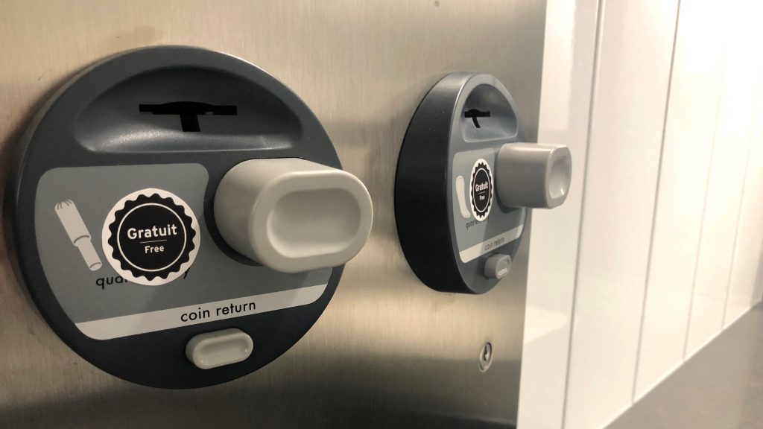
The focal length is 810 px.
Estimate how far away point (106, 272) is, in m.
0.231
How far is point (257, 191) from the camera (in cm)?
22.9
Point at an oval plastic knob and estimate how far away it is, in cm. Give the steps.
Location: (292, 213)
Edge pixels: (214, 202), (370, 223)
Apparent span = √((370 − 214)² + (223 − 202)²) = 157 px
Real span ≈ 4.6 cm
Distance = focal length × real span / apparent span = 810 × 4.6 / 157 = 23.7 cm
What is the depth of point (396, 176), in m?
0.321
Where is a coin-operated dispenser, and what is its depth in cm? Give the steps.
Location: (180, 217)
Edge pixels: (19, 162), (342, 267)
Apparent span = √((342 − 19)² + (267 − 162)²) = 340 px
Real span ≈ 10.0 cm
Distance = focal length × real span / apparent span = 810 × 10.0 / 340 = 23.8 cm
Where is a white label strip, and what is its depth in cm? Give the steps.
Location: (200, 312)
Edge pixels: (81, 331), (323, 289)
Apparent span = √((323 − 81)² + (331 − 289)²) = 246 px
Real span ≈ 7.6 cm
Distance = focal length × real span / apparent span = 810 × 7.6 / 246 = 25.0 cm
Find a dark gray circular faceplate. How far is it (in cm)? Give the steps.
Location: (154, 138)
Edge pixels: (161, 386), (165, 47)
Apparent span = √((165 − 161)² + (386 − 47)²) = 339 px
Real span ≈ 10.1 cm
Distance = focal length × real span / apparent span = 810 × 10.1 / 339 = 24.1 cm
